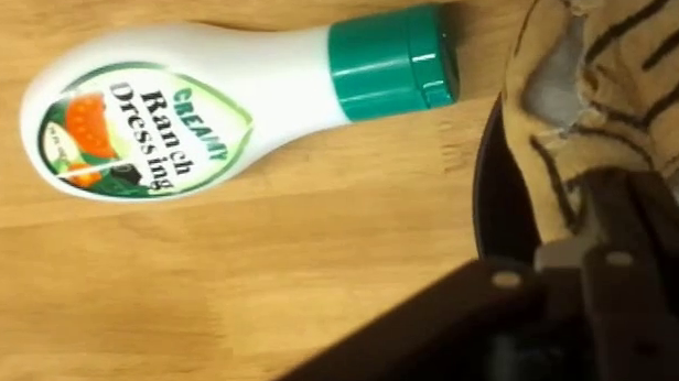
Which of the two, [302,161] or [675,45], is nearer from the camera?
[675,45]

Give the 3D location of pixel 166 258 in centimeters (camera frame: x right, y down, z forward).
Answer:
(-7.1, 2.8, 36.1)

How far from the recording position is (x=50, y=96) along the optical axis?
286mm

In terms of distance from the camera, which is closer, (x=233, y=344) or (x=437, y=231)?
(x=437, y=231)

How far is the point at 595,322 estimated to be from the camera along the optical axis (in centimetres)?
10.1

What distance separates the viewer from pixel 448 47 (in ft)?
0.892

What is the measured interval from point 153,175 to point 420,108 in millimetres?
96

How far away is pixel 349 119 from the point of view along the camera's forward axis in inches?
10.90

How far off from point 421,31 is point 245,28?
76 mm

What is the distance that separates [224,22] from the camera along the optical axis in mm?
304

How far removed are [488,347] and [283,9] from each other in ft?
0.686

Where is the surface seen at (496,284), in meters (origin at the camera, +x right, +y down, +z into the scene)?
(0.023, 0.014, 0.117)

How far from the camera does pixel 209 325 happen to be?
0.374m

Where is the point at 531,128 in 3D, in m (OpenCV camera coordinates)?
(0.041, -0.013, 0.171)

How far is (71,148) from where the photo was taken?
0.291 m

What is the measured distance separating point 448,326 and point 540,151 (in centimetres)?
7.0

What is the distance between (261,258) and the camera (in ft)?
1.153

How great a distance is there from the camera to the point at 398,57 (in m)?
0.259

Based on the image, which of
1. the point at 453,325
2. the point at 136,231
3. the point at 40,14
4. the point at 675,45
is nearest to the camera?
the point at 453,325

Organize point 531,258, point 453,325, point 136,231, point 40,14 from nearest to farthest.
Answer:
1. point 453,325
2. point 531,258
3. point 40,14
4. point 136,231

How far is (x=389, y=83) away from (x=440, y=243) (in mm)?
92

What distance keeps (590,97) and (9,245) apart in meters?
0.285

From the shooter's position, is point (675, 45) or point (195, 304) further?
point (195, 304)
